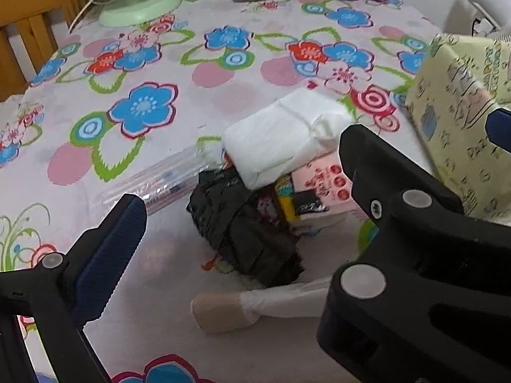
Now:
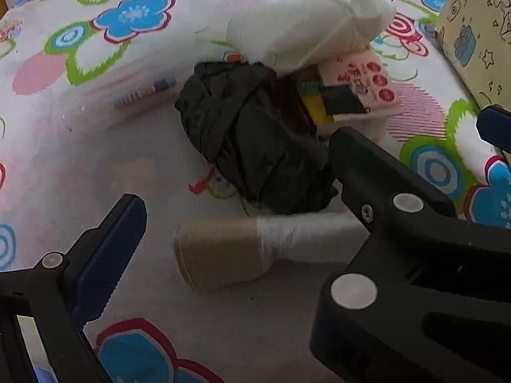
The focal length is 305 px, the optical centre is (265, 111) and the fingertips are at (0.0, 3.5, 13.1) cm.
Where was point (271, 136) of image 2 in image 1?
[253, 237]
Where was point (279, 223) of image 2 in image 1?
[254, 295]
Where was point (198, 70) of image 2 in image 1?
[201, 179]
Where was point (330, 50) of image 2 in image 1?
[300, 163]
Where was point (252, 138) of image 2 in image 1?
[241, 237]
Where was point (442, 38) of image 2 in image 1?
[412, 112]
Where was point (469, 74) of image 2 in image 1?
[432, 148]
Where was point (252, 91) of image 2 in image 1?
[239, 208]
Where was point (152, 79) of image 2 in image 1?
[166, 181]
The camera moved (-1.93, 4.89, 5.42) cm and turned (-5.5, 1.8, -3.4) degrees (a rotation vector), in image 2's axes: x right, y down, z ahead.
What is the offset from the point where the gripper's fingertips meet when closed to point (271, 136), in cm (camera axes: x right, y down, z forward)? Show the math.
In image 1: (253, 237)
Lens distortion: too large to triangulate
Estimated depth ~ 12.5 cm
Right of the camera = (x - centre x) * depth / focal length = (271 - 265) * 12.5 / 305 = 0.2 cm
Down from the camera = (y - centre y) * depth / focal length = (136 - 111) * 12.5 / 305 = 1.0 cm
From the fingertips = (right, down, depth) - fingertips = (0.2, 1.0, 12.5) - (0.0, 3.5, 13.1) = (0.2, -2.5, -0.6) cm
Would the fingertips close on that exact spot? no
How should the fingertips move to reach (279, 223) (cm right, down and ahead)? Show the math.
In image 1: (254, 295)
Lens distortion: too large to triangulate
Estimated depth ~ 10.6 cm
Right of the camera ~ 0.5 cm
Down from the camera ~ 4.1 cm
From the fingertips = (right, down, depth) - fingertips = (0.5, 4.1, 10.6) - (0.0, 3.5, 13.1) = (0.5, 0.6, -2.5) cm
Would the fingertips close on that exact spot? maybe
